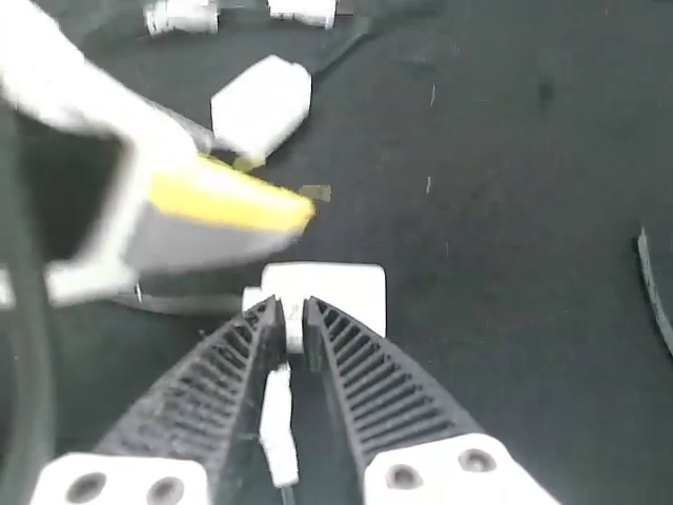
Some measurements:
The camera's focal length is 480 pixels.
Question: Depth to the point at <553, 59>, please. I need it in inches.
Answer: Roughly 11.0 in.

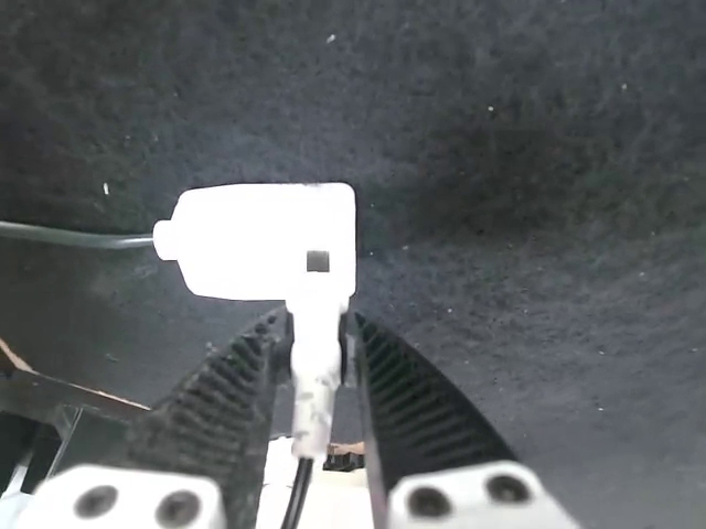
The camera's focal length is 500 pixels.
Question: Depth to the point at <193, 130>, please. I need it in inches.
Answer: Roughly 4.9 in.

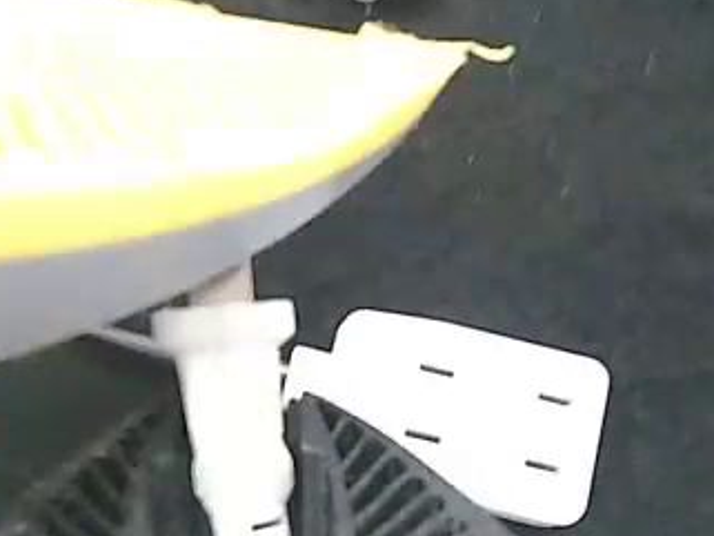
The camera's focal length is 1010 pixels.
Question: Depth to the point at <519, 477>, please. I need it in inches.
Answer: Roughly 6.4 in.

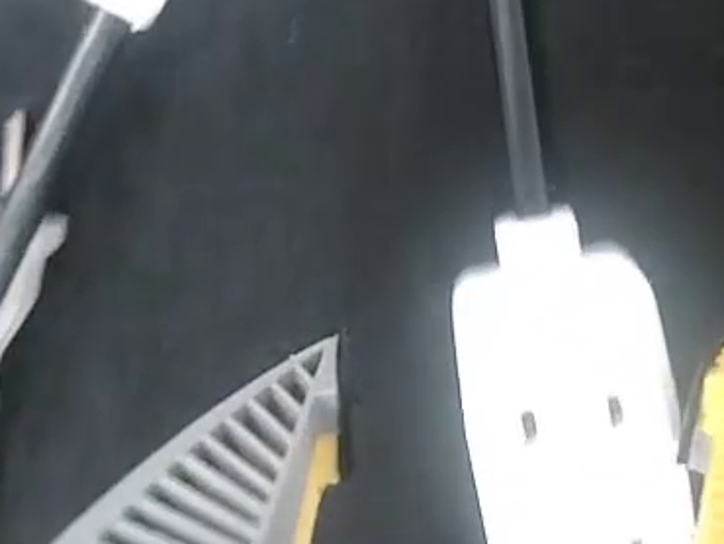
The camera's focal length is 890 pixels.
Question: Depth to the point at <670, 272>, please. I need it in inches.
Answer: Roughly 5.0 in.

